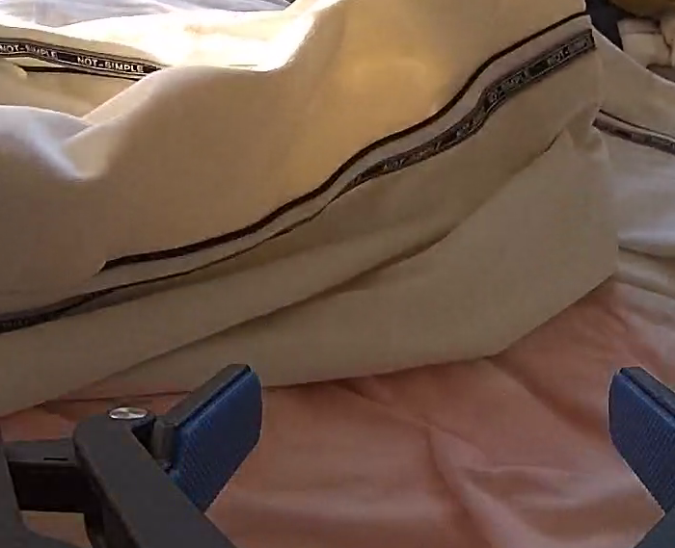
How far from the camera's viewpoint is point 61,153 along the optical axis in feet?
0.780

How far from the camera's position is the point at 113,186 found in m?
0.246

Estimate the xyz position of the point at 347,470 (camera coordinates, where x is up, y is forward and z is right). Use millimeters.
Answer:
(-72, 256, 2)

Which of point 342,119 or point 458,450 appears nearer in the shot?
point 458,450

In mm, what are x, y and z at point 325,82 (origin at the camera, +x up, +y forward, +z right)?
(83, 307, -6)

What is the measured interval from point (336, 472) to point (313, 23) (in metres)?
0.182

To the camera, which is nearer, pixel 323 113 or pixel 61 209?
pixel 61 209

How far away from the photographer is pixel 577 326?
0.377 metres

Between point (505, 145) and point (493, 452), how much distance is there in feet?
0.639

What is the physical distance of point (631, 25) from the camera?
44.83 inches

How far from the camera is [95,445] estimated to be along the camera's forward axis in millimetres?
93

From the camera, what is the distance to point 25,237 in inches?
9.29

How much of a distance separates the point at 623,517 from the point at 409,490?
0.091 m

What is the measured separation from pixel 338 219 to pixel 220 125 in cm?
8.1

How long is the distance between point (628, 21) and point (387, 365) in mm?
1088

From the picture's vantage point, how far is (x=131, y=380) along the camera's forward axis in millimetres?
274

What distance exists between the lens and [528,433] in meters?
0.290

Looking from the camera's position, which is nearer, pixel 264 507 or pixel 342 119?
pixel 264 507

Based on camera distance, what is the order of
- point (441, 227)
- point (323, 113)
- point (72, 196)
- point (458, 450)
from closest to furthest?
1. point (72, 196)
2. point (458, 450)
3. point (323, 113)
4. point (441, 227)

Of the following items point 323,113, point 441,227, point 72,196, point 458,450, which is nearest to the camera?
point 72,196

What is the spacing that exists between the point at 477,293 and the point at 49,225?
19.9cm

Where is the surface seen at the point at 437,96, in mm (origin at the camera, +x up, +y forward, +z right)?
(92, 364, 51)

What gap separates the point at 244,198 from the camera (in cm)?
28.6
